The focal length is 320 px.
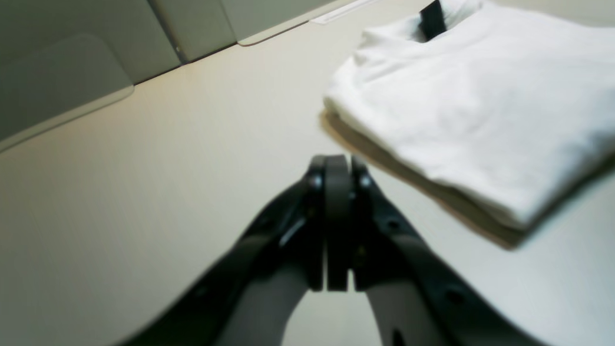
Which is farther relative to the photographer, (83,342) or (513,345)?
(83,342)

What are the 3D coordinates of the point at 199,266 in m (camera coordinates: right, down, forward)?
(-0.071, 0.062, 0.216)

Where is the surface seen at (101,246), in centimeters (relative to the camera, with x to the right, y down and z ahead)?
(-16.7, 6.0, 27.1)

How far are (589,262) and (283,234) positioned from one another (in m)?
0.170

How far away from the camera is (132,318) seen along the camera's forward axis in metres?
0.204

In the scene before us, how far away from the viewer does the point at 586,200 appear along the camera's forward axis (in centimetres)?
17.6

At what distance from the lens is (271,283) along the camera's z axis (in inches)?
3.03

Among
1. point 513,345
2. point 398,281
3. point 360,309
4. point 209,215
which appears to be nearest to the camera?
point 513,345

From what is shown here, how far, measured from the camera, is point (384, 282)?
0.081 metres

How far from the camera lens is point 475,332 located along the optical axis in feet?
0.165

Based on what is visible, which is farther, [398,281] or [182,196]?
[182,196]

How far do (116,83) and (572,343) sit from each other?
2.307 feet

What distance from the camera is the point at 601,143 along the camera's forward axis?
18.6 centimetres

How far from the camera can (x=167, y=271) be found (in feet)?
0.728

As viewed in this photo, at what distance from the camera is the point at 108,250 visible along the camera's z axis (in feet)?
0.859

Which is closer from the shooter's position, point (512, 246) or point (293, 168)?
point (512, 246)

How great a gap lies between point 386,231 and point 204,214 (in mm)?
206

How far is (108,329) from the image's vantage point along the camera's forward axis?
201mm

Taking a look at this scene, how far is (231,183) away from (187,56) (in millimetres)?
430

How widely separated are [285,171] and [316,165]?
160 mm

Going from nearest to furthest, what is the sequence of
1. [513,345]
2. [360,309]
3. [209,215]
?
[513,345]
[360,309]
[209,215]

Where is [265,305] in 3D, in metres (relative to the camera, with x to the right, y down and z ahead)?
(-0.010, 0.031, 0.075)
